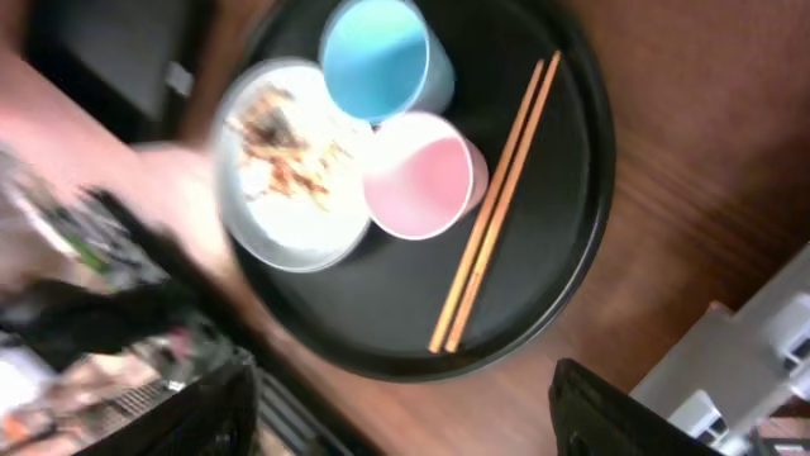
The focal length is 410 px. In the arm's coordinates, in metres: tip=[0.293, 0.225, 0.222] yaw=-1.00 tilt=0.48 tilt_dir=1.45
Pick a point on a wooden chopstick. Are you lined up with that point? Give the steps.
Wooden chopstick: pixel (490, 240)
Where the gripper would land: (519, 234)
Gap right in the image ≈ -0.022 m
Gap up in the image ≈ -0.006 m
Image right, in the arm's axes = (cos(yaw), sin(yaw)) = (cos(-1.00), sin(-1.00)) = (0.540, -0.841)
Image up, in the arm's axes = (-sin(yaw), cos(yaw)) = (0.841, 0.540)
Move = gap right * image right + gap up * image up = -0.022 * (0.540, -0.841) + (-0.006) * (0.841, 0.540) = (-0.017, 0.015) m
New position = tip + move = (0.293, 0.225) + (-0.017, 0.015) = (0.276, 0.240) m
Length of the move = sqrt((-0.017)^2 + 0.015^2) = 0.023 m
Lined up (within 0.02 m)? 0.023 >= 0.02, so no
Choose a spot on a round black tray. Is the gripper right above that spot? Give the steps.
Round black tray: pixel (358, 309)
Where the gripper would land: (519, 234)
Gap right in the image ≈ -0.143 m
Gap up in the image ≈ -0.080 m
Image right, in the arm's axes = (cos(yaw), sin(yaw)) = (cos(-1.00), sin(-1.00)) = (0.540, -0.841)
Image up, in the arm's axes = (-sin(yaw), cos(yaw)) = (0.841, 0.540)
Move = gap right * image right + gap up * image up = -0.143 * (0.540, -0.841) + (-0.080) * (0.841, 0.540) = (-0.144, 0.077) m
New position = tip + move = (0.293, 0.225) + (-0.144, 0.077) = (0.149, 0.302) m
Length of the move = sqrt((-0.144)^2 + 0.077^2) = 0.163 m
Lined up (within 0.02 m)? 0.163 >= 0.02, so no
